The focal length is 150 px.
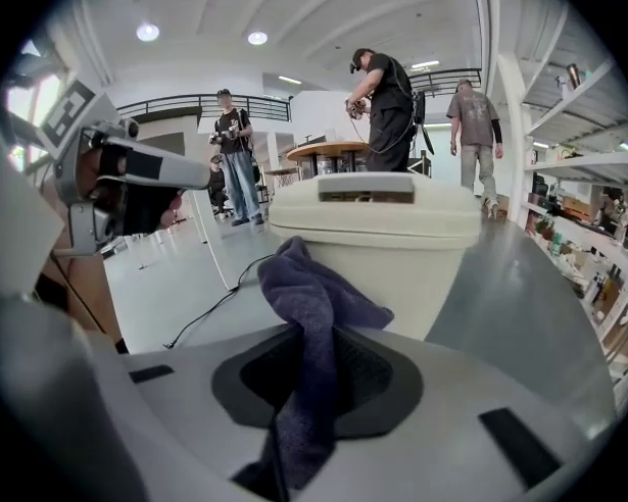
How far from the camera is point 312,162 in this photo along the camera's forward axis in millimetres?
1486

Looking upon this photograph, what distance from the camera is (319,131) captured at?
387.1cm

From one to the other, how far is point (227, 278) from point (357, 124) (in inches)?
167.81

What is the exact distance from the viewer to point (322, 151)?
133.0 centimetres

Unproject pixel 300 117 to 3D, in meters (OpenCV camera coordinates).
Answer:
(-0.462, -4.459, 4.168)

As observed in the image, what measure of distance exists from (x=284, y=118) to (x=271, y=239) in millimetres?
5793

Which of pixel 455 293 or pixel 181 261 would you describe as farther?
pixel 181 261

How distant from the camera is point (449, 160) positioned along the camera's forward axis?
3.35 metres

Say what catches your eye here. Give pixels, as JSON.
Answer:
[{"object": "cloth", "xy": [314, 296]}]

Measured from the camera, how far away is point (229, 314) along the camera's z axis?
0.52 meters

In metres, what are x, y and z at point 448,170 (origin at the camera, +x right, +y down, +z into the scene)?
(4.186, -2.477, 3.506)

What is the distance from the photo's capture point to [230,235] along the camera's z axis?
63.03 inches

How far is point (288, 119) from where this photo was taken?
4.60m

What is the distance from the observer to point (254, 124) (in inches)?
155.53

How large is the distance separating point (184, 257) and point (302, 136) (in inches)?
202.07

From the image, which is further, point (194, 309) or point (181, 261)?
point (181, 261)

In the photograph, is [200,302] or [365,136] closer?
[200,302]

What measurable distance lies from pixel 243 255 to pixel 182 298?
0.49 m
